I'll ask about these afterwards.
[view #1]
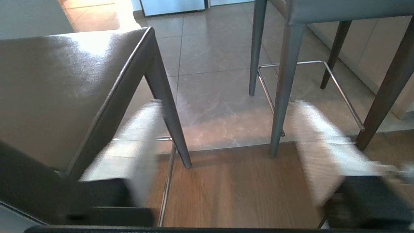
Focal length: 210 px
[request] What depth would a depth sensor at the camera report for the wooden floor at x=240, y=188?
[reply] ~80.7 cm
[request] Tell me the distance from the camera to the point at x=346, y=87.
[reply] ~116.2 cm
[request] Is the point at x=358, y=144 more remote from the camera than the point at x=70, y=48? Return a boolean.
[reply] true
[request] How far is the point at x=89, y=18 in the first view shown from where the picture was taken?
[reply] ~243.3 cm
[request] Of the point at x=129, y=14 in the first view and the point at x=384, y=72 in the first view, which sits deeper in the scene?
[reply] the point at x=129, y=14 in the first view
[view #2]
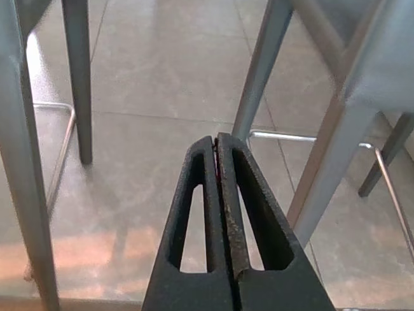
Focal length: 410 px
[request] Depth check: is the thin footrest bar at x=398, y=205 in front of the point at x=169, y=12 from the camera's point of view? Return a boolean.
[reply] true
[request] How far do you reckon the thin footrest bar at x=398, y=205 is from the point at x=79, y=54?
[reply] ~77.8 cm
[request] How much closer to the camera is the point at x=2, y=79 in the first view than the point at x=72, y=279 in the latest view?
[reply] 48.7 cm
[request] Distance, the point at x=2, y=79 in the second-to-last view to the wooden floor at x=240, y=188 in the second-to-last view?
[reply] ~73.6 cm
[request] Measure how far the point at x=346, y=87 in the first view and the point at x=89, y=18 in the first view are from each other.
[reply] ~266.6 cm
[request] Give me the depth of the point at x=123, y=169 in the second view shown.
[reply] ~110.0 cm
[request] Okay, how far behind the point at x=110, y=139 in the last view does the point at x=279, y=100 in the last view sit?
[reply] ~30.9 cm
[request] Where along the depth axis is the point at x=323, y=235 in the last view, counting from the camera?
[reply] ~104.4 cm
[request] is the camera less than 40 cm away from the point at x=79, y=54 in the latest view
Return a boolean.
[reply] false
